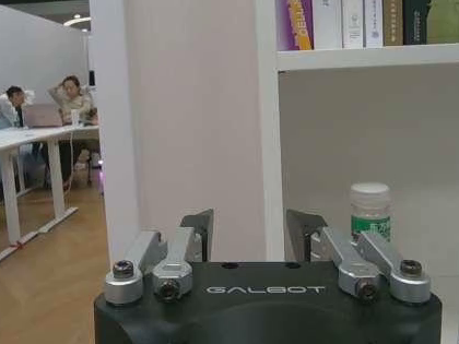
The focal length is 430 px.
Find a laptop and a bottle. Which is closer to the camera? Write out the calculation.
Laptop: pixel (39, 115), depth ≈ 394.2 cm
Bottle: pixel (371, 197), depth ≈ 43.8 cm
Comparison: 43.8 < 394.2
Closer to the camera: bottle
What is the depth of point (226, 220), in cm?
68.2
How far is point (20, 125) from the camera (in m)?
4.11
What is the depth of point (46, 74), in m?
5.48
